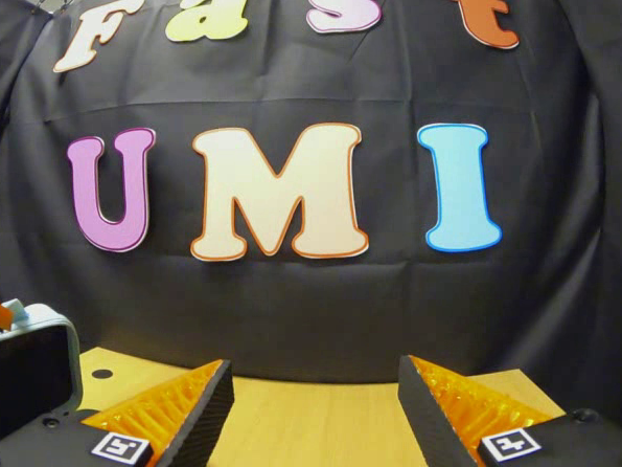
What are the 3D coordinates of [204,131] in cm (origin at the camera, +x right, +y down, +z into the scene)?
(-21.5, -22.9, 61.8)

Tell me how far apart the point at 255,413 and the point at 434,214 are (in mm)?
576

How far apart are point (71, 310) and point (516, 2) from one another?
149.0cm

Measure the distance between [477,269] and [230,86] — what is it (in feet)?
2.212

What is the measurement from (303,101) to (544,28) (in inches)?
28.94

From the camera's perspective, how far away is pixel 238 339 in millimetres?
632

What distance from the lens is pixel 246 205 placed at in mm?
620

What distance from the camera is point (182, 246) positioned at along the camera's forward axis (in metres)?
0.618

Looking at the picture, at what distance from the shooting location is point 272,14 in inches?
24.16

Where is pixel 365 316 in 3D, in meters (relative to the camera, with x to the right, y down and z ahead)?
(0.106, 0.188, 0.639)

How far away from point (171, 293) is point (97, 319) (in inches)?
9.60

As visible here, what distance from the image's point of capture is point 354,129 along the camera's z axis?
2.023 ft

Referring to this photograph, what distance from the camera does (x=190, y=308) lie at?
0.625 metres

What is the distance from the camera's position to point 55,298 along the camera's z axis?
0.617 m

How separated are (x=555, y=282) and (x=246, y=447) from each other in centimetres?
77.1

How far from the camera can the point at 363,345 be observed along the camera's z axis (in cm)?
64.3

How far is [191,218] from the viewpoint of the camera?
61.6 centimetres

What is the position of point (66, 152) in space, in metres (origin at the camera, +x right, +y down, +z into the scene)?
(-0.562, -0.199, 0.593)
